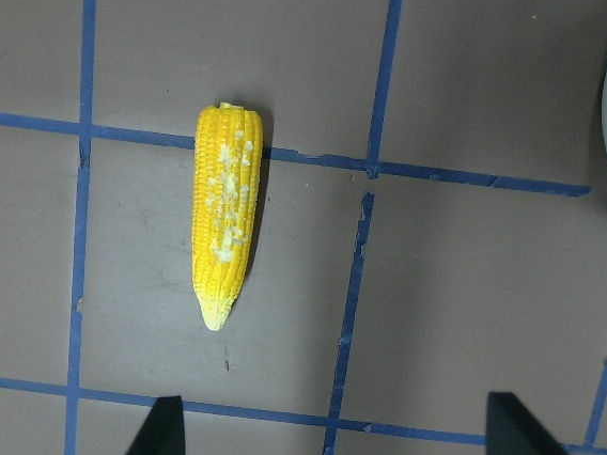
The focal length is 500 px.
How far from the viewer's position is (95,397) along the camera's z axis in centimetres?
45.1

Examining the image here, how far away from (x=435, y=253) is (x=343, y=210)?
0.09 meters

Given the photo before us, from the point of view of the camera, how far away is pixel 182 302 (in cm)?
43.5

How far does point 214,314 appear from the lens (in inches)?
15.99

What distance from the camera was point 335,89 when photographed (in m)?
0.40

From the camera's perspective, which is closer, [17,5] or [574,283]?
[17,5]

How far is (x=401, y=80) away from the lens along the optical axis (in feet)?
1.31

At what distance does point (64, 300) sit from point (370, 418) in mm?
295

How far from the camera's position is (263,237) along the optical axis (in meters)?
0.42

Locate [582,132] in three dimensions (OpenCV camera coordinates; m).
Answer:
(0.228, -0.077, 0.409)

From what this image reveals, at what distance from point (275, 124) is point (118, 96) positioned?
0.13m

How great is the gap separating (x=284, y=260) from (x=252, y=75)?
156mm

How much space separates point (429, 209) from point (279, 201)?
126 millimetres

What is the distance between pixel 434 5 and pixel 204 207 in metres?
0.24

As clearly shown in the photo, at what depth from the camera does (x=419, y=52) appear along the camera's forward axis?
396mm

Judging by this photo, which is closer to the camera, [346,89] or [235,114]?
[235,114]

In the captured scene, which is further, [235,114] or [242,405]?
[242,405]

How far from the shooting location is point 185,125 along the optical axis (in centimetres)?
40.6

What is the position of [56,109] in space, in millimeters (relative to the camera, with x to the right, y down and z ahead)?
(-203, -97, 401)

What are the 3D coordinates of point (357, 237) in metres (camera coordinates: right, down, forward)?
(0.046, 0.009, 0.424)

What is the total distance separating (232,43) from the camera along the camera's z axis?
39.3 cm

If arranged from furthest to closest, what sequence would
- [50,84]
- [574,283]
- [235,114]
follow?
[574,283] → [50,84] → [235,114]

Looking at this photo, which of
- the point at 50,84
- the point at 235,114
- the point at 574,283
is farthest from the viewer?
the point at 574,283
